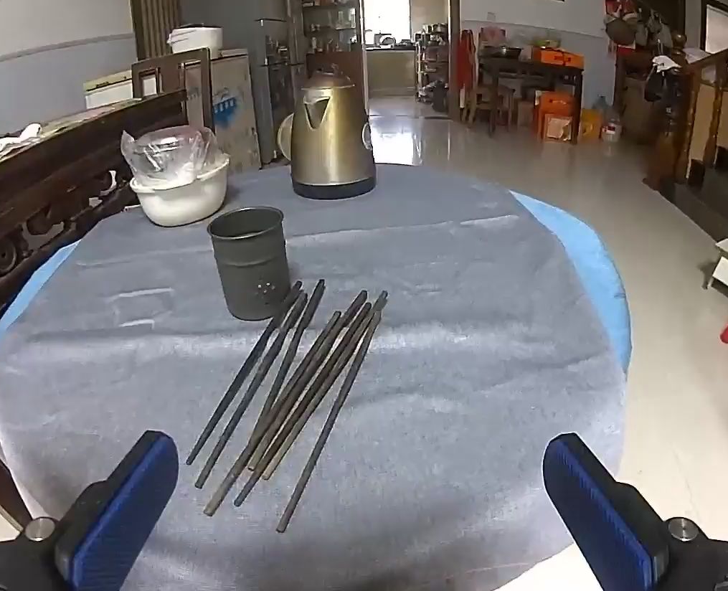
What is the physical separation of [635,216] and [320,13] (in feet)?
11.826

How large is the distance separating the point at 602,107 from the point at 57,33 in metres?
4.756

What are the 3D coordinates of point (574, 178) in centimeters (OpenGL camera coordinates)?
(145.5, 81.5, -274.0)

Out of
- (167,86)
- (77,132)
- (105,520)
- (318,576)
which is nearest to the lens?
(105,520)

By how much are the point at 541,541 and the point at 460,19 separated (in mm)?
4665

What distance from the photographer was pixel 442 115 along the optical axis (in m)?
4.345

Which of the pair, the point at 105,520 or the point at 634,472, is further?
the point at 634,472

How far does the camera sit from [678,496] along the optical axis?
860mm

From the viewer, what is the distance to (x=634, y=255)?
187.1 centimetres

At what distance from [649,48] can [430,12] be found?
2314mm

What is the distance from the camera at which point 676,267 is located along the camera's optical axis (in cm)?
179.4

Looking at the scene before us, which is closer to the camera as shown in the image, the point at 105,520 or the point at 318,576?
the point at 105,520

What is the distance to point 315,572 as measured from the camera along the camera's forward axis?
22.9cm

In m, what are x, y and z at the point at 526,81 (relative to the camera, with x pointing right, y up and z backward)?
(1.608, 2.113, -3.782)

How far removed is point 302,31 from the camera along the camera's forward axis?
3.838m

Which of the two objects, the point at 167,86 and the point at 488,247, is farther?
the point at 167,86

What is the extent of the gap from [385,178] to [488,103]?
3958mm

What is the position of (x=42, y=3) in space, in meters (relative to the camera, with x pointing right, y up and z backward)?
(-1.578, 1.460, -1.378)

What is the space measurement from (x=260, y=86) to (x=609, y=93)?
356.7 cm

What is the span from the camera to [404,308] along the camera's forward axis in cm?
44.4

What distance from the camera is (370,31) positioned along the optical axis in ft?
13.362

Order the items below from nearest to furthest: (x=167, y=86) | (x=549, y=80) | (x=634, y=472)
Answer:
(x=634, y=472) < (x=167, y=86) < (x=549, y=80)

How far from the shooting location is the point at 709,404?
1106mm
